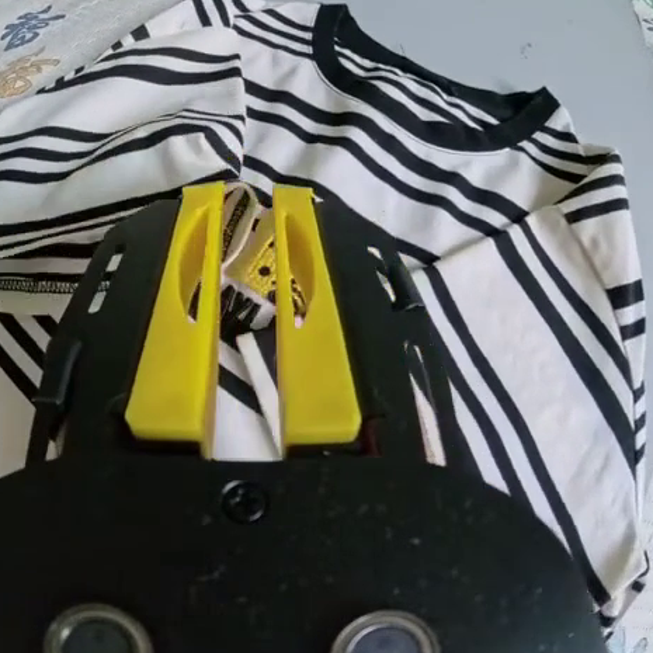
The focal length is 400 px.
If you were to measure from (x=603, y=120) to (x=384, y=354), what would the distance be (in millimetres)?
350

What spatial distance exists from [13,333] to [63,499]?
0.17 meters

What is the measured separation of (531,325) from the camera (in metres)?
0.20

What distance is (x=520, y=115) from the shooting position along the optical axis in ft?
0.80

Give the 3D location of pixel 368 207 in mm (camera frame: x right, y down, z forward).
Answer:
(23, -62, 206)

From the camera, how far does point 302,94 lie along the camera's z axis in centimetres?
22.4

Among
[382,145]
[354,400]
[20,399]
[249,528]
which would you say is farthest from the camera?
[382,145]

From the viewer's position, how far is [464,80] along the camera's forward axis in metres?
0.26

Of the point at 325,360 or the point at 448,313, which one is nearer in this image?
the point at 325,360

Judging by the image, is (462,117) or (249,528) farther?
(462,117)

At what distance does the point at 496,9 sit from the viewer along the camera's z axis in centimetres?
31.2

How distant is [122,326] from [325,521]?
5.2cm

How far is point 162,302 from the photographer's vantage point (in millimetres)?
79

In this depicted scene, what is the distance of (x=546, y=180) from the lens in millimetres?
231

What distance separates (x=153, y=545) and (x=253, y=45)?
304 millimetres

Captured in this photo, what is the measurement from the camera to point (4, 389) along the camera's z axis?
0.15 meters

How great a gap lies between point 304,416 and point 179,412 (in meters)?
0.02

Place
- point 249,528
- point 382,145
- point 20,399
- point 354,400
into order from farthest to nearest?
point 382,145 → point 20,399 → point 354,400 → point 249,528

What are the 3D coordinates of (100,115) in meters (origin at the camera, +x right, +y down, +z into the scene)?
(-0.136, -0.121, 0.188)

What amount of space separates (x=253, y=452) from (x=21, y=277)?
0.457 feet

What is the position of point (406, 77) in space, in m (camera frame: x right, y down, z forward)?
(0.061, -0.163, 0.234)

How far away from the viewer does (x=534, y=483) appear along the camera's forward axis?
181 millimetres

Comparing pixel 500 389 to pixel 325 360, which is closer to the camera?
pixel 325 360
